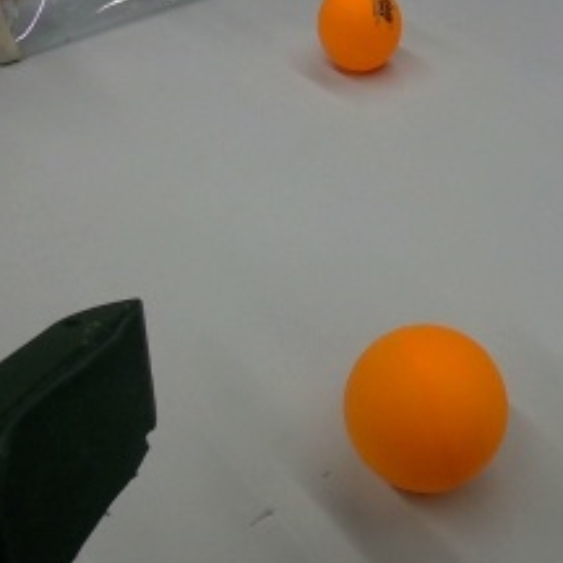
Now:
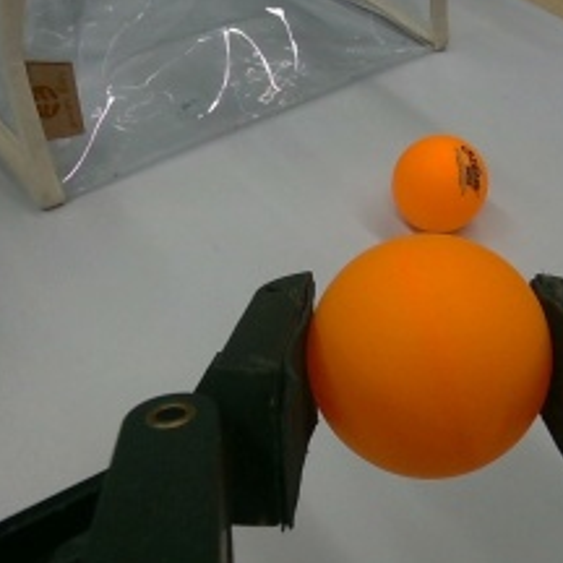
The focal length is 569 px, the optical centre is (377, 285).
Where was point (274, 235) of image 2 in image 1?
[216, 79]
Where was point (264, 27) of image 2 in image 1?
out of view
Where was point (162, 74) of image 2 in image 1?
out of view
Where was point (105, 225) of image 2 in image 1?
[61, 75]
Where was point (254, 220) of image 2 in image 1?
[197, 68]
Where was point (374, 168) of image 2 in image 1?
[304, 30]
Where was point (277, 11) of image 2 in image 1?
out of view
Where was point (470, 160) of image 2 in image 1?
out of view
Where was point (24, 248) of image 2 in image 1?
out of view
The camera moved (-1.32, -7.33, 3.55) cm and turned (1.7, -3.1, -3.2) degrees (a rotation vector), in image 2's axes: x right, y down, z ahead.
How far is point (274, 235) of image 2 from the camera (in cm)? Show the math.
Same point in image 1: (216, 79)
Lens distortion: small
Without the rotation = (216, 79) rotated by (-1.7, 3.1, 3.2) degrees = (261, 93)
Disparity in y = 93 - 235 = -142 px
Pixels from centre = 93 - 285 = -192 px
Depth = (focal length · move down - pixels from centre · move ahead) / disparity = (569 · (-7.33) - (-192) · 3.55) / (-142) = (-4170.77 - (-681.6)) / (-142) = -3489.17 / (-142) = 24.6 cm
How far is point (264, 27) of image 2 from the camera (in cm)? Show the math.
Same point in image 1: out of view, so can't triangulate
Depth by eye ≈ 36.4 cm
